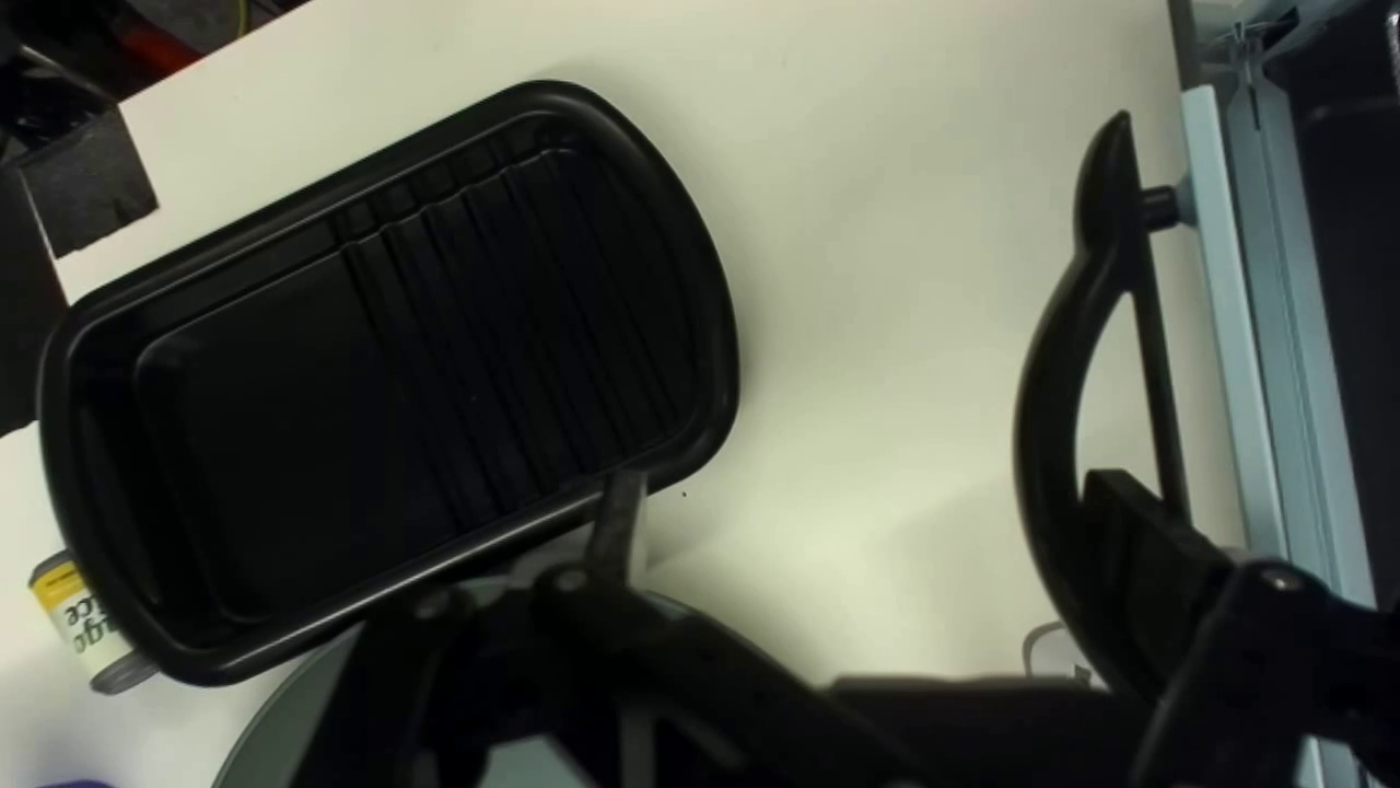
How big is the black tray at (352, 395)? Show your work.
Real size ≈ 25.8 cm
Edges: (61, 527), (706, 233)
Size in the image = √((706 − 61)² + (527 − 233)²) = 709 px
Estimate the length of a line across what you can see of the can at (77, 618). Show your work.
Real size ≈ 5.6 cm
Edges: (38, 566), (130, 687)
Size in the image = √((130 − 38)² + (687 − 566)²) = 152 px
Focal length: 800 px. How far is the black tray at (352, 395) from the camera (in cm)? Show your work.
Distance = focal length × real size ÷ size in the image = 800 × 25.8 ÷ 709 = 29.1 cm
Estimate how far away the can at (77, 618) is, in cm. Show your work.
Distance = focal length × real size ÷ size in the image = 800 × 5.6 ÷ 152 = 29.5 cm
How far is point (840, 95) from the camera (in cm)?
30.9
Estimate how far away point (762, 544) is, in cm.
30.2
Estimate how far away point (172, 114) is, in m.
0.33
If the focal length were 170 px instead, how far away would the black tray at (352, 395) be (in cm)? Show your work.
Distance = focal length × real size ÷ size in the image = 170 × 25.8 ÷ 709 = 6.2 cm
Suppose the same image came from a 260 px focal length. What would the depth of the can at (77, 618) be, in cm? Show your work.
Distance = focal length × real size ÷ size in the image = 260 × 5.6 ÷ 152 = 9.6 cm
